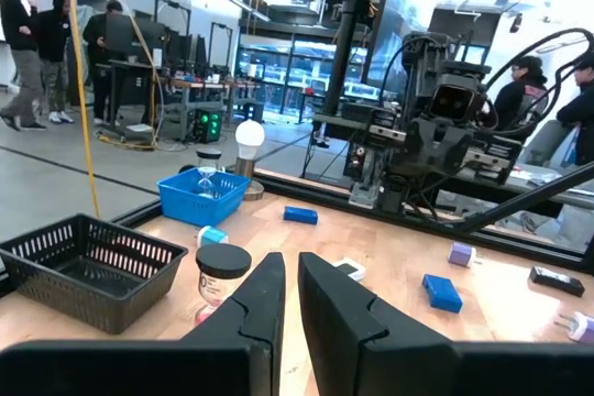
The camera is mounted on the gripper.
Q: Should a person facing the camera turn left to look at the black basket at column 94, row 268?
Options: no | yes
A: no
Q: Which item needs only a narrow doorway for the arm to carry it through, the block at column 443, row 296 or the black basket at column 94, row 268?
Options: the block | the black basket
A: the block
Q: Which of the block at column 443, row 296 or the black basket at column 94, row 268 would throw a shadow covering less area if both stood equally far from a single light?
Options: the black basket | the block
A: the block
